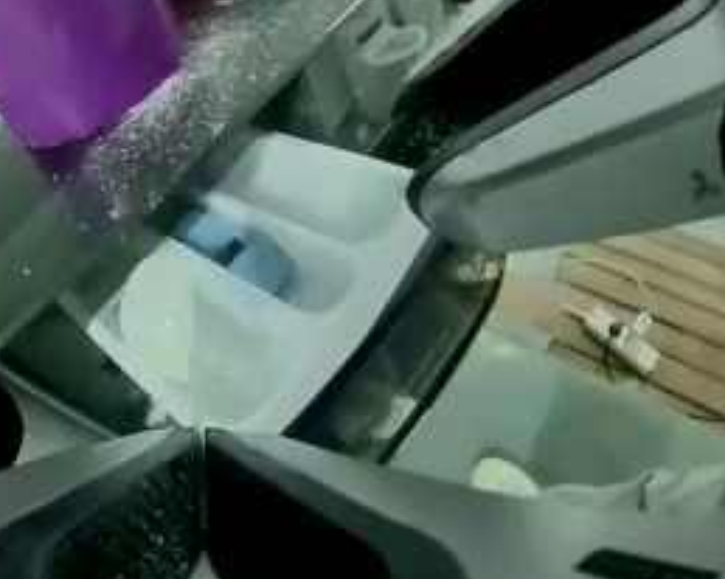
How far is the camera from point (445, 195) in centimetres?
10.2

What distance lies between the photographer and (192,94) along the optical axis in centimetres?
19.8

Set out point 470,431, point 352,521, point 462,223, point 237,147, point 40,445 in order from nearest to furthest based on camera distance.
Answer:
point 352,521 < point 462,223 < point 237,147 < point 40,445 < point 470,431

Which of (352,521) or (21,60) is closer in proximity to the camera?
(352,521)

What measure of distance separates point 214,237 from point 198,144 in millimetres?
63

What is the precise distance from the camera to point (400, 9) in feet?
0.958

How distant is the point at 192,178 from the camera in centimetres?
17.3

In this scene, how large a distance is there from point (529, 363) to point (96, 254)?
0.931 m

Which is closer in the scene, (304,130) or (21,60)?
(21,60)

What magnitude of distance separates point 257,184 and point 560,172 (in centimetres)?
17.6

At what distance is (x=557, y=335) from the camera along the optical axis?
1.053 metres

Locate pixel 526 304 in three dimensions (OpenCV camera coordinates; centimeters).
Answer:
(40.1, 4.2, 110.1)

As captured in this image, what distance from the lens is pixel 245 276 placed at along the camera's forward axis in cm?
21.2

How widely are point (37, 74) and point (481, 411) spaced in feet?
2.976

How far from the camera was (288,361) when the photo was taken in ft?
0.581

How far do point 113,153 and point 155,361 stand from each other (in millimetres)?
106

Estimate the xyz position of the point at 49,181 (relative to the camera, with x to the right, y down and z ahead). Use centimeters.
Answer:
(-15.9, -5.4, 17.4)

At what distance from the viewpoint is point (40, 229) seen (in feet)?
0.507

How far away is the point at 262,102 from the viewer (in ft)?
0.629

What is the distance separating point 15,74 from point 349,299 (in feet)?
0.665

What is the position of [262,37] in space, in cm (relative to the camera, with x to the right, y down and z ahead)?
(-5.1, -15.0, 22.3)

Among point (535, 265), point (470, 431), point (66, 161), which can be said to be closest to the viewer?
point (66, 161)
